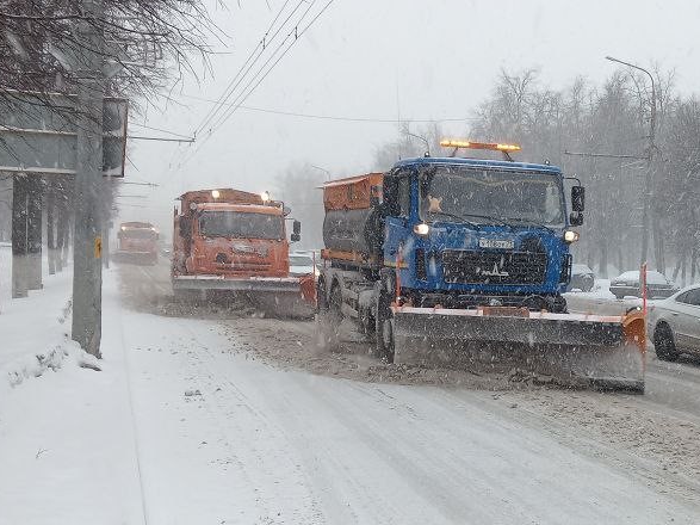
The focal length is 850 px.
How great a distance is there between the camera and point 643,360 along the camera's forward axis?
1076cm

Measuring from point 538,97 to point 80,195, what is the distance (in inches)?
2261

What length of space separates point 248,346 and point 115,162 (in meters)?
4.22

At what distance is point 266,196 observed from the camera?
22774mm

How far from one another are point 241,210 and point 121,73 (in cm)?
1105

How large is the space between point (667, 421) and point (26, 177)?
16.2 m

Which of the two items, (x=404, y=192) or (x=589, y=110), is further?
(x=589, y=110)

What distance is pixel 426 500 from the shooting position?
5.94 m

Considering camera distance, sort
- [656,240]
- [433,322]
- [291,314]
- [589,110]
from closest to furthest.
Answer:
1. [433,322]
2. [291,314]
3. [656,240]
4. [589,110]

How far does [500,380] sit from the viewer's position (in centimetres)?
1114

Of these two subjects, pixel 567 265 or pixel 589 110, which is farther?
pixel 589 110

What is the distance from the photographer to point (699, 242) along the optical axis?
163 feet

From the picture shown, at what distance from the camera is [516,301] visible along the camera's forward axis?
1211 centimetres

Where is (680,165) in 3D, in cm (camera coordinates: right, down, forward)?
(1711, -501, 4574)

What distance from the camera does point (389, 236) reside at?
12.7m

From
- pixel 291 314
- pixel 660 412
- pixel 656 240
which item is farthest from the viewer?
pixel 656 240

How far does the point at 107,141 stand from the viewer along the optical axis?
39.4 feet

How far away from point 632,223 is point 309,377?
6033 centimetres

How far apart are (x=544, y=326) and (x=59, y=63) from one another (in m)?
6.55

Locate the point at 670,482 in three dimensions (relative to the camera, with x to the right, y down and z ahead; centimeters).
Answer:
(241, 166, 651)

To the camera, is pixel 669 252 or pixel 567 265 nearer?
pixel 567 265

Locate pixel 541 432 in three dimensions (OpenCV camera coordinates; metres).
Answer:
(1.82, 1.62, 8.17)

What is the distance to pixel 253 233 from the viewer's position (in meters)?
21.8
